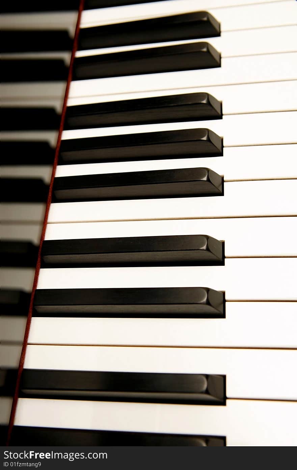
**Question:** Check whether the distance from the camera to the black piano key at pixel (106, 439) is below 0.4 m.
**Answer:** Yes.

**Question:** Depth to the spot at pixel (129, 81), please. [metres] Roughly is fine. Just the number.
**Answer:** 0.34

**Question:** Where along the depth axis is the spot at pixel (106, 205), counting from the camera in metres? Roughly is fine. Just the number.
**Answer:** 0.31

